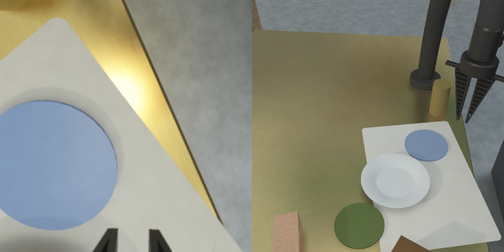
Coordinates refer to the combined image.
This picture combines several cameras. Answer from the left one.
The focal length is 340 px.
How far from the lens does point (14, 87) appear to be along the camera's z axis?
235 mm

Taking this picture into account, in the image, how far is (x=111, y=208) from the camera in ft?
0.845

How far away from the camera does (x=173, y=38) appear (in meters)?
0.928

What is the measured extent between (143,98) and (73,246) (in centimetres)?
13.1

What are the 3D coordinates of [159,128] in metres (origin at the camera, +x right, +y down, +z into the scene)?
(0.023, 0.002, 0.238)

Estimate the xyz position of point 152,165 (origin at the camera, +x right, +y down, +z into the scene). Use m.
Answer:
(0.020, 0.029, 0.246)

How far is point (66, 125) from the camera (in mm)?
236

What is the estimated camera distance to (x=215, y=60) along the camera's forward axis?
36.92 inches

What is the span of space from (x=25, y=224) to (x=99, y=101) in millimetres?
112

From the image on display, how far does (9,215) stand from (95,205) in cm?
6.7

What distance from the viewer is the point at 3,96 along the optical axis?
23.7 centimetres

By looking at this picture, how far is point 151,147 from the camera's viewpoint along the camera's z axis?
24.2 centimetres

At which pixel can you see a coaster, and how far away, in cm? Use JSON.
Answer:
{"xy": [48, 164], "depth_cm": 24.5}

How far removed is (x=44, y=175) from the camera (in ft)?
0.813
